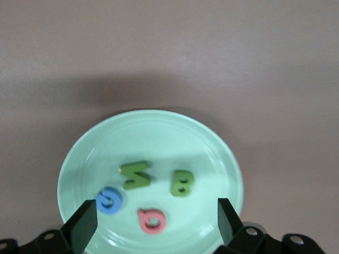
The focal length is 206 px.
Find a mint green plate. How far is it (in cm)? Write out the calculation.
Pixel: (149, 133)
Opposite edges: (58, 181), (242, 181)
Size in pixels = 242 - 58 = 184 px
True size ~ 19.1 cm
Depth = focal length * true size / size in pixels = 206 * 19.1 / 184 = 21.4 cm
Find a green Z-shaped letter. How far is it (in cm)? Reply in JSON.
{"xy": [135, 175], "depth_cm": 22.8}
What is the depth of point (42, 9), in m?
0.194
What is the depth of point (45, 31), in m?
0.198
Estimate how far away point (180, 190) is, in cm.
23.9
